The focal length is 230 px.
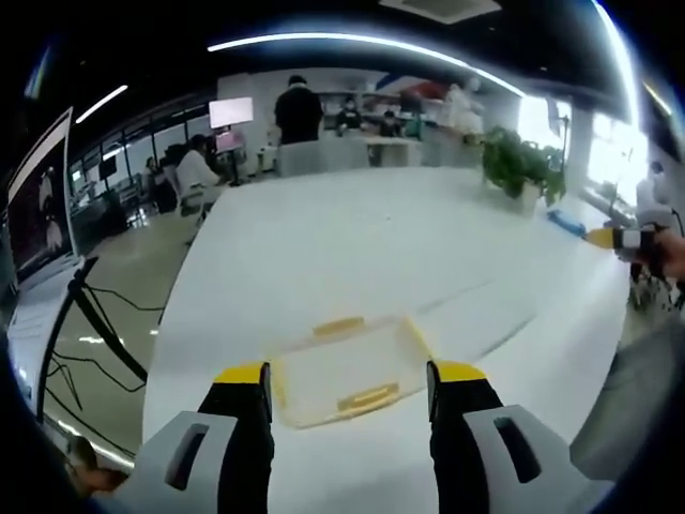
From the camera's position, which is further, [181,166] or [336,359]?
[181,166]

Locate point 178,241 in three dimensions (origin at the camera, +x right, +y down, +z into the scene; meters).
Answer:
(-2.175, -0.193, 2.288)

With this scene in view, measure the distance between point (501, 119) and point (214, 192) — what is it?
6.347 m

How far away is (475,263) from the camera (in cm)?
39.0

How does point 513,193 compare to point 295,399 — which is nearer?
point 295,399

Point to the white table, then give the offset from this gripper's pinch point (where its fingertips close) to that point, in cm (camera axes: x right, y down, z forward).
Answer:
(353, 247), offset (1.2, -6.8, 32.4)

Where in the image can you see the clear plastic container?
(340, 369)

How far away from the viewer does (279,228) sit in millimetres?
533

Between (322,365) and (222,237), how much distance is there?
435 mm

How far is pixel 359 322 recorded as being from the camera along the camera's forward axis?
261mm

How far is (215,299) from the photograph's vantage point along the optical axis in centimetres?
32.6

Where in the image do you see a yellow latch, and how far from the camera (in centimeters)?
[369, 398], 17.8 centimeters

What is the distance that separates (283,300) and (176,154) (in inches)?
195.39

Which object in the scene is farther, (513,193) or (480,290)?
(513,193)

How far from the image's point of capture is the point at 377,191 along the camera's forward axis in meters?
0.767

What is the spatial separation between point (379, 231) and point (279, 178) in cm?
72.4

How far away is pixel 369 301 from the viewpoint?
0.323 m

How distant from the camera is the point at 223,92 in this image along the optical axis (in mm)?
3280

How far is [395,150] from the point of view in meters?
3.179

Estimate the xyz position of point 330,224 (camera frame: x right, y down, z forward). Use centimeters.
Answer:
(-4.5, -7.7, 53.8)
